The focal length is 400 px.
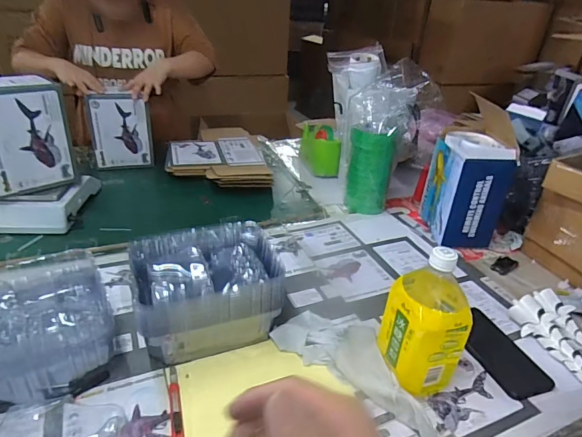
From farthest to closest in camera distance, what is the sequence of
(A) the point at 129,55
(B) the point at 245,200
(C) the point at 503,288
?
1. (A) the point at 129,55
2. (B) the point at 245,200
3. (C) the point at 503,288

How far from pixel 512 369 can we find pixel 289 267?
394mm

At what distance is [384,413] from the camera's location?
0.50 metres

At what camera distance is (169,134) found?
1.36 m

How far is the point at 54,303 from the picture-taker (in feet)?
1.61

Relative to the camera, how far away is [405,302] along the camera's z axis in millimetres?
490

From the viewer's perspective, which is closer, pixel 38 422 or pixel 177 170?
pixel 38 422

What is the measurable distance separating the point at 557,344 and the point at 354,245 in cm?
38.7

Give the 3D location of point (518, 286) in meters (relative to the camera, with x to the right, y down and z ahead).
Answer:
(0.437, 0.131, 0.760)

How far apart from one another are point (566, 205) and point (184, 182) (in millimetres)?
841

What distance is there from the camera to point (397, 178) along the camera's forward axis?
3.952 ft

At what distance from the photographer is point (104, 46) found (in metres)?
1.18

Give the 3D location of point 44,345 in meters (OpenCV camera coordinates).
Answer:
(-0.296, 0.152, 0.476)

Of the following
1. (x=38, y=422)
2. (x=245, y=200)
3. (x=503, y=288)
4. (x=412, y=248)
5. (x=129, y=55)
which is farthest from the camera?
(x=129, y=55)

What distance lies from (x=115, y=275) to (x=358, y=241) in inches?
19.14

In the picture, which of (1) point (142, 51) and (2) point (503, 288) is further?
(1) point (142, 51)

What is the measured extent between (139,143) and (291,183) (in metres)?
0.43

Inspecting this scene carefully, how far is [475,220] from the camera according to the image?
833 millimetres

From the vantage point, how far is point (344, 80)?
40.59 inches

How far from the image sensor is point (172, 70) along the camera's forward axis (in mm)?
1096

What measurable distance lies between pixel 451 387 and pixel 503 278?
1.090 feet

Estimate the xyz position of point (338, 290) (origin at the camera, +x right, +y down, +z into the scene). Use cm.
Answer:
(8.4, 12.9, 70.8)

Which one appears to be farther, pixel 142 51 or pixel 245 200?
pixel 142 51
